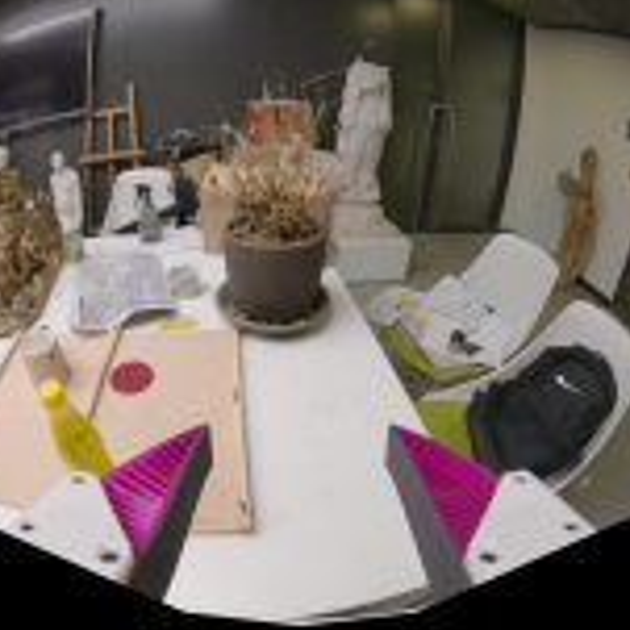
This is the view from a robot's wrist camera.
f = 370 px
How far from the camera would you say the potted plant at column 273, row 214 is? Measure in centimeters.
Estimated at 71.9 cm.

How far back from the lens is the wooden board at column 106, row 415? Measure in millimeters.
Depth: 549 mm.

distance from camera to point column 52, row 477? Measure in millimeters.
Point column 52, row 477 sits about 415 mm away.

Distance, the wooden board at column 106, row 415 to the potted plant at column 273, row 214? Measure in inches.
Close to 19.9 in.

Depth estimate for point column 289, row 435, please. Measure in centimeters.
Roughly 57.5 cm.

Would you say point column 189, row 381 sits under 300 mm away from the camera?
No

